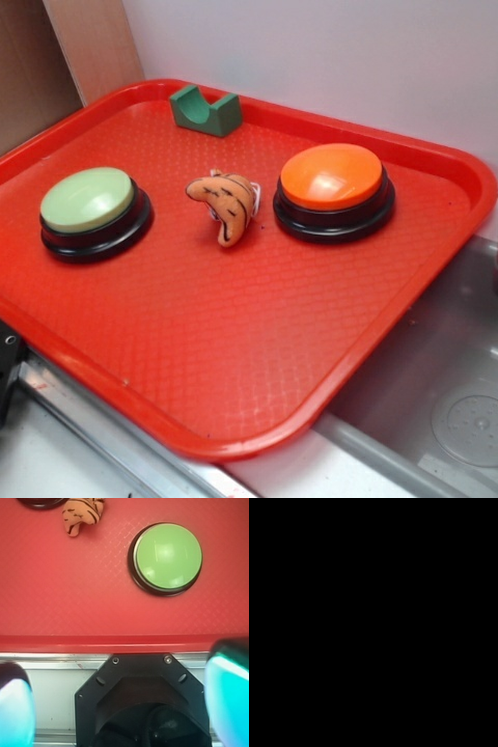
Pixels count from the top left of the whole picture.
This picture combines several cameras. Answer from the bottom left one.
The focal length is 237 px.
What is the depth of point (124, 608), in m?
0.281
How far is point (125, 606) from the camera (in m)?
0.281
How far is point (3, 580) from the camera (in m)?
0.279
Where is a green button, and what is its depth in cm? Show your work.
Pixel: (166, 556)
Opposite edges: (140, 535), (195, 576)
Size in the image = √((195 − 140)² + (576 − 535)²) = 69 px
True size ≈ 7.3 cm
Distance = focal length × true size ÷ size in the image = 237 × 7.3 ÷ 69 = 25.1 cm
